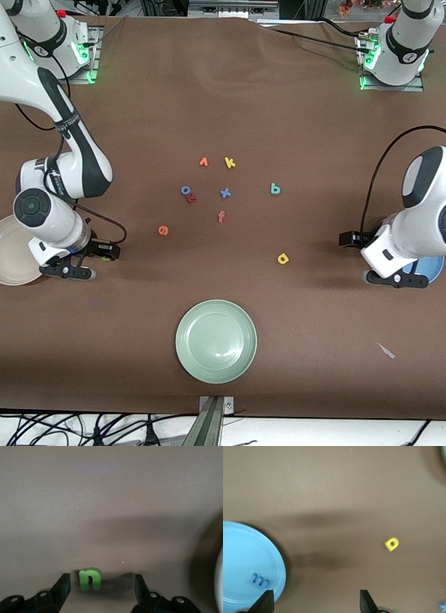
claw alignment to the round sky-blue plate at pixel (231, 562) (mm; count right and up as positive): [-180, +3]
forward gap from the gripper tips along the tool axis to the round sky-blue plate at pixel (231, 562) (mm): 124
